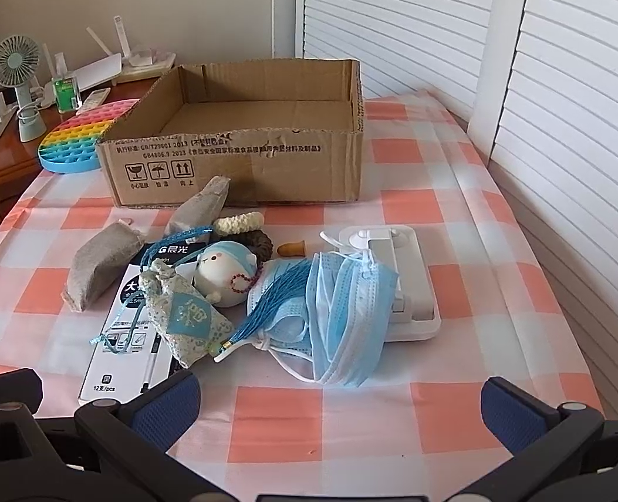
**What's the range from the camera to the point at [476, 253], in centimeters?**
Roughly 36.1 cm.

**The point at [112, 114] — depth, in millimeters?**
Its depth is about 593 mm.

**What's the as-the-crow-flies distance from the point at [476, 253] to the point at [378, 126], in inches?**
My estimate is 10.1 in.

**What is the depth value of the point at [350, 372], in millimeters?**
It's about 253 mm away.

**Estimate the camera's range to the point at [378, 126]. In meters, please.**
Roughly 0.551 m.

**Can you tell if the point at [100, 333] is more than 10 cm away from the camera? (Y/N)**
Y

